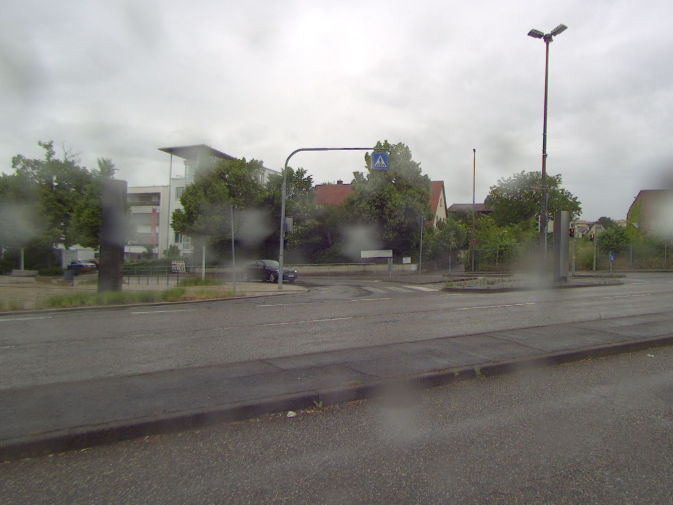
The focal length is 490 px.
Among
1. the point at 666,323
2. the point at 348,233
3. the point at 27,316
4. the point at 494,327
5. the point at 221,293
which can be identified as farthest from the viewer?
the point at 348,233

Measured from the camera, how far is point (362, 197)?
140 ft

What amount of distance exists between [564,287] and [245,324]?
41.6 ft

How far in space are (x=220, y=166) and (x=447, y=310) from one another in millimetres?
41084

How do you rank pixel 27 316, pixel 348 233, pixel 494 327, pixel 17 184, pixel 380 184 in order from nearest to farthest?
pixel 494 327, pixel 27 316, pixel 17 184, pixel 380 184, pixel 348 233

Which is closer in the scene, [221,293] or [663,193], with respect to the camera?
[221,293]

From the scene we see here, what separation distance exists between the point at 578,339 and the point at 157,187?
77.8 metres

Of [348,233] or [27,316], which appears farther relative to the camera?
[348,233]

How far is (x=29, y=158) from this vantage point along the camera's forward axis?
5699 cm

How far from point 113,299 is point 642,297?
14682mm

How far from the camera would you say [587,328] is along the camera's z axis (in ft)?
25.5

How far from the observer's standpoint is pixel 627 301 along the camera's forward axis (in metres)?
12.8

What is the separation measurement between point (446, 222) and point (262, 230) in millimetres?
18461

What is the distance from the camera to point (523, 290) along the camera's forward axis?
52.1 feet

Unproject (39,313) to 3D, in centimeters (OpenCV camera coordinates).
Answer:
(-629, 123, 1058)

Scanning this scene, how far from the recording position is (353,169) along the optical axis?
4473 cm

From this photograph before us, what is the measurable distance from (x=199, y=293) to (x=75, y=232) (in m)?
20.8

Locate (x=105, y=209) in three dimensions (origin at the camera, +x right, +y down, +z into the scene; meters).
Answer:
(-10.42, -1.88, 22.36)

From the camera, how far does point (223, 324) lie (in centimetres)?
893

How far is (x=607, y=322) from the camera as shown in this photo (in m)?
8.38

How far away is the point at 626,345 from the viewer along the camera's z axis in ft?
23.2

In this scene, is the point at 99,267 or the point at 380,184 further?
the point at 380,184

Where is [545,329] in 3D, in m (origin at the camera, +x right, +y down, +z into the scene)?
(3.23, 1.13, 7.60)
